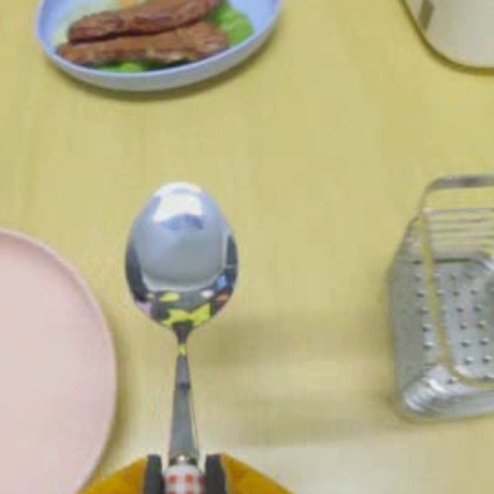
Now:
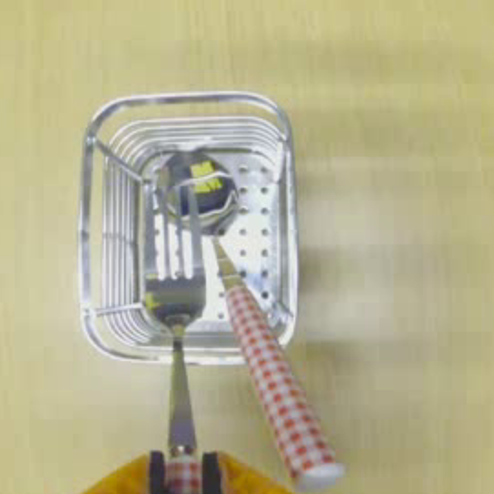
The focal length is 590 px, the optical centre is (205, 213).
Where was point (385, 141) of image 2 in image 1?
out of view
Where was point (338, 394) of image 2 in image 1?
out of view
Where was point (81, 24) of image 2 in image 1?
[294, 162]
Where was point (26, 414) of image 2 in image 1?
out of view
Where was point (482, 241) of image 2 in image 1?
out of view
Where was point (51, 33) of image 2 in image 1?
[267, 168]
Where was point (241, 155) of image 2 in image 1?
[465, 269]
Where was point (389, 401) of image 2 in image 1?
out of view
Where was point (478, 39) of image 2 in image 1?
out of view
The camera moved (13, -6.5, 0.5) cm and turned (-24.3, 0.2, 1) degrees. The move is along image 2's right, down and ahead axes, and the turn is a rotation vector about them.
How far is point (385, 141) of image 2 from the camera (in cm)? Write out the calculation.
Match in image 1: out of view, so can't triangulate
Estimated depth ≈ 30.4 cm
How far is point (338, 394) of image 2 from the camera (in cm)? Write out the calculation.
Match in image 1: out of view, so can't triangulate
Estimated depth ≈ 28.3 cm
